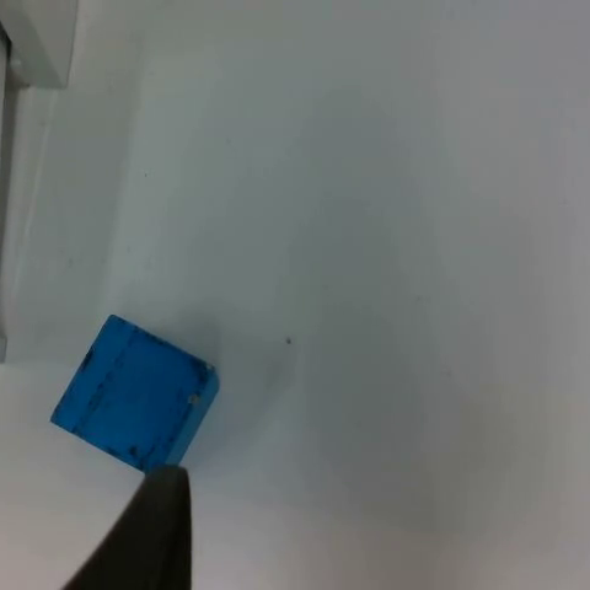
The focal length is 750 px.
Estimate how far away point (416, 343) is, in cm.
34.1
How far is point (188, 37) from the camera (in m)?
0.388
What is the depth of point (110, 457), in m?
0.337
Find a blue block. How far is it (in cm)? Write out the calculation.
Location: (138, 398)
Opposite edges: (108, 453), (166, 343)
Size in pixels = √((166 − 108)² + (453 − 343)²) = 124 px
Physical size ≈ 4.8 cm
Distance from the camera = focal length × physical size ÷ size in pixels = 750 × 4.8 ÷ 124 = 29.0 cm
